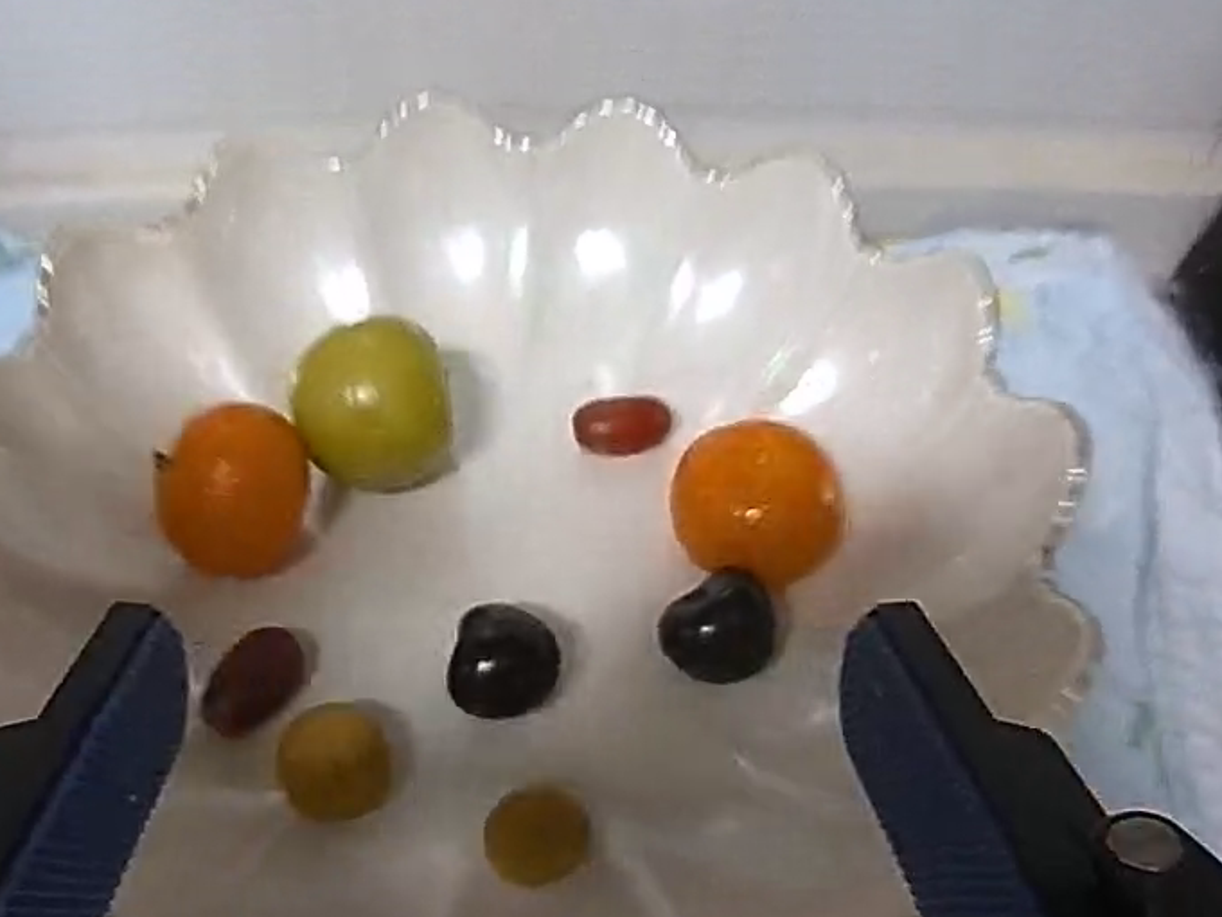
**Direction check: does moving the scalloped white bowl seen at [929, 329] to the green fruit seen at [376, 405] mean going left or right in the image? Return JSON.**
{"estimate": "left"}

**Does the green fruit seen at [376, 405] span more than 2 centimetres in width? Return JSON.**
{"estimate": true}

